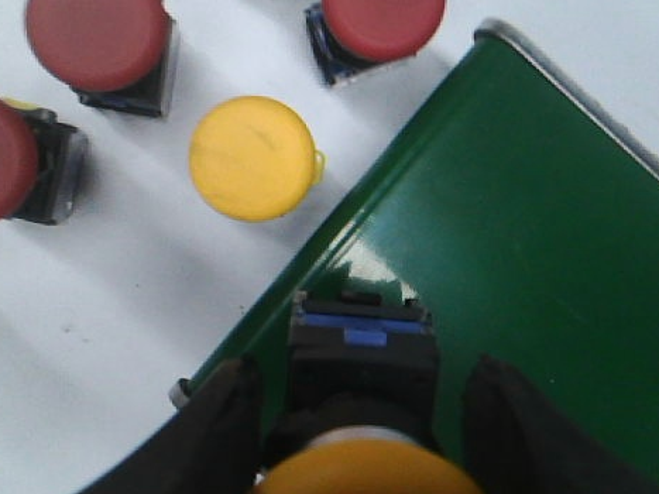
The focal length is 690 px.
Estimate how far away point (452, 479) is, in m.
0.099
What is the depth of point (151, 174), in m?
0.272
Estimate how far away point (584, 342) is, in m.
0.231
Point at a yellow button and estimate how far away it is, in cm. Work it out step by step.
Position in the image: (256, 163)
Opposite edges: (207, 113), (297, 203)
Size in the image = sqrt((297 - 207)**2 + (203 - 113)**2) = 127 px
Real size ~ 3.7 cm
Depth = focal length * real size / size in the image = 690 * 3.7 / 127 = 20.1 cm
